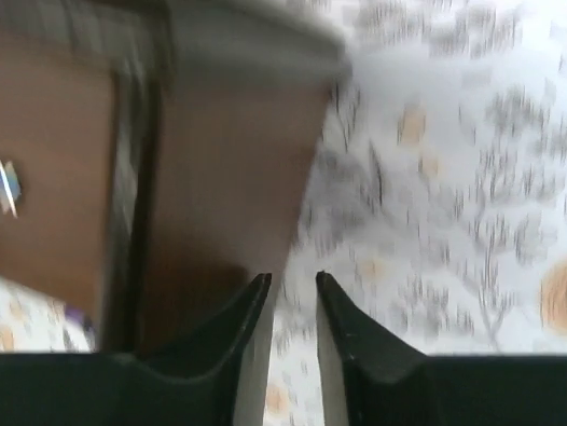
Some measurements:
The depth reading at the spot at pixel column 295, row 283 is 8.4 in.
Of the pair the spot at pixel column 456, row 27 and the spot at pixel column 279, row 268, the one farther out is the spot at pixel column 279, row 268.
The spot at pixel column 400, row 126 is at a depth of 7.2 in.
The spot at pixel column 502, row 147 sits 6.8 in from the camera.
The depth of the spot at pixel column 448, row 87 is 6.8 in.
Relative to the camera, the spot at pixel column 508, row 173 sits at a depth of 6.9 in.
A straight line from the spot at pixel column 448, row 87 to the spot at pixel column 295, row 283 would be 4.5 in long.
